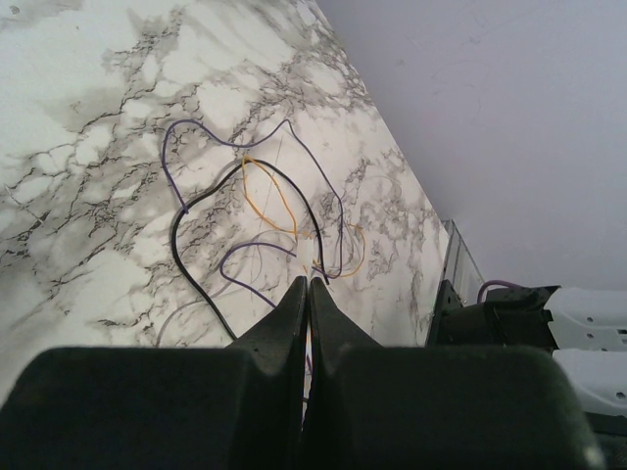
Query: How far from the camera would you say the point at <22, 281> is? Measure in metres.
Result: approximately 0.169 m
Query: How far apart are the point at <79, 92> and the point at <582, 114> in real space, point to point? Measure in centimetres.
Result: approximately 71.1 cm
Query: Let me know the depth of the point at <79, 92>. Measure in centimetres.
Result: approximately 22.6 cm
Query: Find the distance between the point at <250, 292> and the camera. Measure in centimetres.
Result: approximately 27.4 cm
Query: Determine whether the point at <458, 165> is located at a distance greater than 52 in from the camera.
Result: no
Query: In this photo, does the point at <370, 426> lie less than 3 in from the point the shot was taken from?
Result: yes
